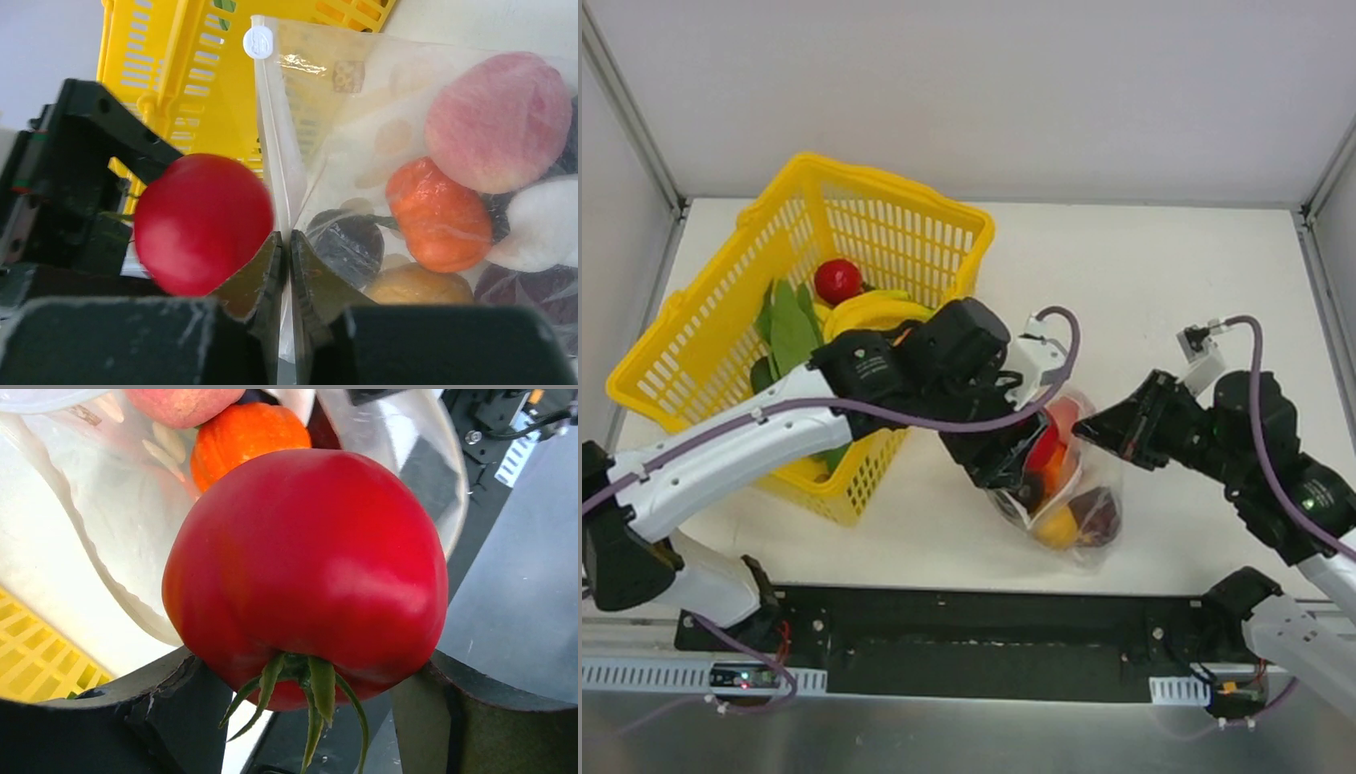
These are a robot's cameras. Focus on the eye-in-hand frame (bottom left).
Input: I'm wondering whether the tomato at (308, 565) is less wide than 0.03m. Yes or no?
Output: No.
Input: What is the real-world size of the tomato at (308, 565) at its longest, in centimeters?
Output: About 7.5cm, I think.
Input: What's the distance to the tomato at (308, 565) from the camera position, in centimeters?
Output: The camera is 7.6cm from the tomato at (308, 565).
